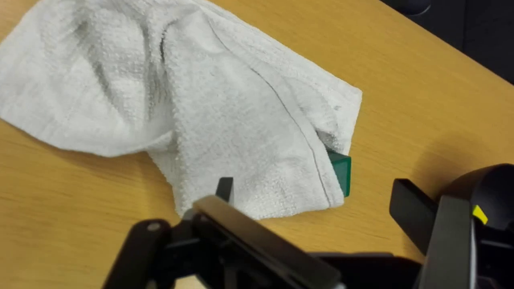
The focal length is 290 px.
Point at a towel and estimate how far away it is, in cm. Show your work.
Position in the image: (143, 75)
Endpoints: (23, 17), (339, 185)
Apparent size = √((339 - 23)² + (185 - 17)²) = 358 px
Physical size ≈ 28.6 cm
Depth = focal length · physical size / apparent size = 290 · 28.6 / 358 = 23.2 cm
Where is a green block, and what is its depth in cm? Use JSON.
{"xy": [339, 159], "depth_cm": 29.3}
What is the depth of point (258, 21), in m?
0.30
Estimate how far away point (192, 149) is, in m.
0.23
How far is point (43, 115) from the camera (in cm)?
21.5
